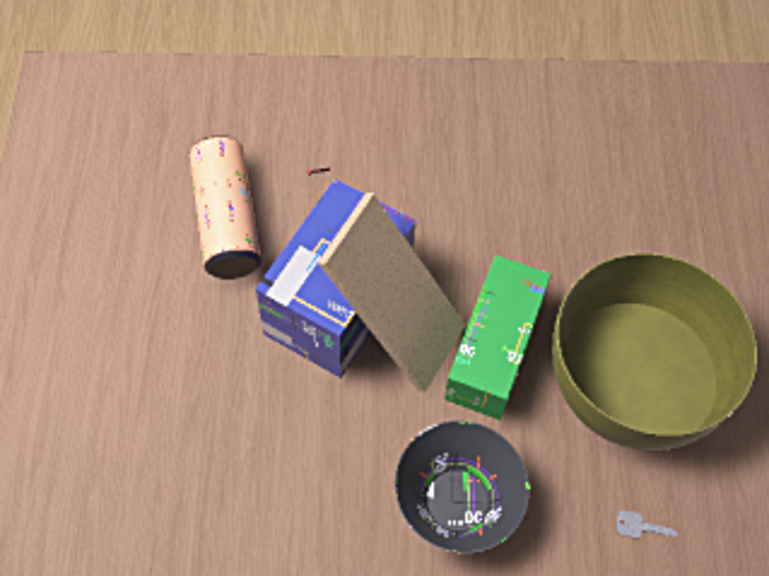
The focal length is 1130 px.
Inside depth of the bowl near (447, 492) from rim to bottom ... 4.5 cm
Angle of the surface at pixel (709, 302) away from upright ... 7°
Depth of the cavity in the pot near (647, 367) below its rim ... 7.4 cm
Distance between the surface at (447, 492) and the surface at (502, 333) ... 14.4 cm
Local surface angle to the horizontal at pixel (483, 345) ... 0°
